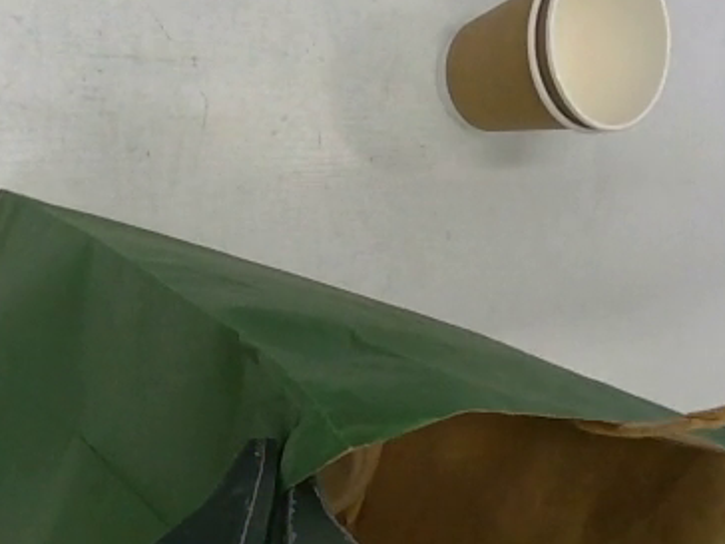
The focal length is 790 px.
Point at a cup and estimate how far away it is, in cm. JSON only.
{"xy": [572, 54], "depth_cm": 38.0}
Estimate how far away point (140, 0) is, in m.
0.377
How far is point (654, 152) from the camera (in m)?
0.566
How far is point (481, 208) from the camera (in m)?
0.495
